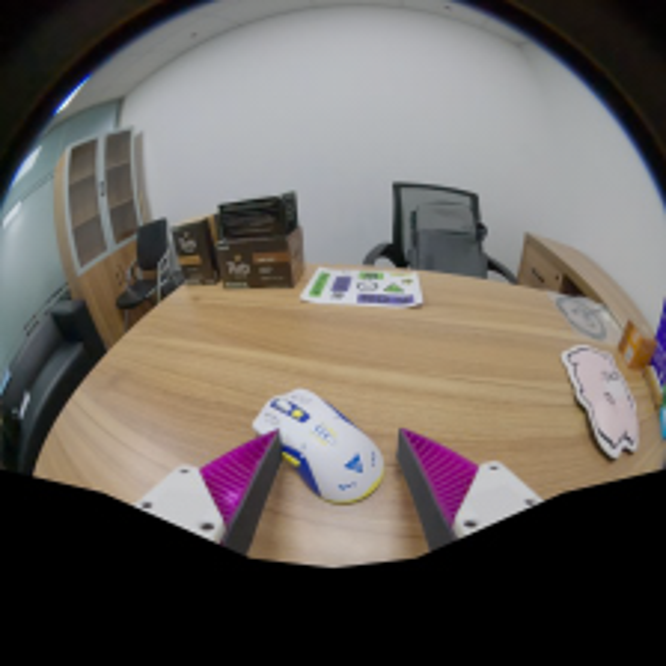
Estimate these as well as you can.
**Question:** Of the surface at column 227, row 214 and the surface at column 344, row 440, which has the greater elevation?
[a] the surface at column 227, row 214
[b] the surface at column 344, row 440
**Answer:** a

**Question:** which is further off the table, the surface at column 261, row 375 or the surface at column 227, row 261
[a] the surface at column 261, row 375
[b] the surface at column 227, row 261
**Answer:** b

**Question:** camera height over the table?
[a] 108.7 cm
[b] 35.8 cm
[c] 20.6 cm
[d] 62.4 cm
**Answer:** c

